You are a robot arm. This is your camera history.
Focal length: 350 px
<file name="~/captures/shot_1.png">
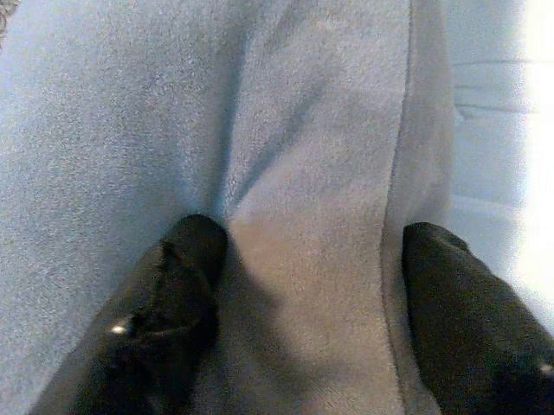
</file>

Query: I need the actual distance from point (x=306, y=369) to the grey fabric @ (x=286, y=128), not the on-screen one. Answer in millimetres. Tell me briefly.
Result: 57 mm
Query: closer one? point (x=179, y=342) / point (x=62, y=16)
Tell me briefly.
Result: Point (x=179, y=342), it seems.
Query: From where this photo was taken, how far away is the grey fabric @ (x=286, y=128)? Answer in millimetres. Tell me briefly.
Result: Roughly 88 mm.
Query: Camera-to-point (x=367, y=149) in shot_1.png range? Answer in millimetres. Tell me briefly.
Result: That's 85 mm.
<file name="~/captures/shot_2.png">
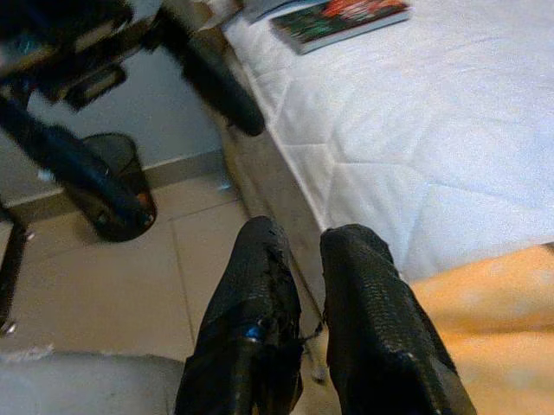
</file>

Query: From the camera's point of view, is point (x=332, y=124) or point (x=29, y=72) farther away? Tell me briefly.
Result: I'd go with point (x=332, y=124).
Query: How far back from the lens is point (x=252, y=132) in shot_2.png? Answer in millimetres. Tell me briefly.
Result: Maybe 196 mm.
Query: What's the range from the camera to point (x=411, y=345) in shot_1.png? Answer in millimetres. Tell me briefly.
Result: Point (x=411, y=345) in shot_1.png sits about 82 mm away.
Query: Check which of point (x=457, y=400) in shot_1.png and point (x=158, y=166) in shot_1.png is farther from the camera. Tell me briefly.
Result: That would be point (x=158, y=166) in shot_1.png.
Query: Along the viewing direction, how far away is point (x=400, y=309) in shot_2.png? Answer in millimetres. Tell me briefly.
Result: It's 61 mm away.
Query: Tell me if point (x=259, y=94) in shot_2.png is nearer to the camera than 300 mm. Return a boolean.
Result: false
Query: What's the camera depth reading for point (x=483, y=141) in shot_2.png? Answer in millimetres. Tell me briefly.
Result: It's about 355 mm away.
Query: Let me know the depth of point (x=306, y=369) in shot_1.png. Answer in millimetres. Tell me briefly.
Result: About 81 mm.
